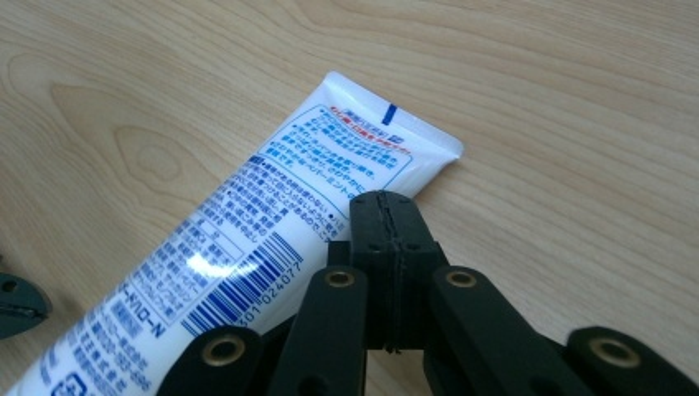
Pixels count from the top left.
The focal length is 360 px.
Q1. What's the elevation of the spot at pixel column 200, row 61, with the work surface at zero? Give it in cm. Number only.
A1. 0

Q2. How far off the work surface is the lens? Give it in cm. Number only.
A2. 12

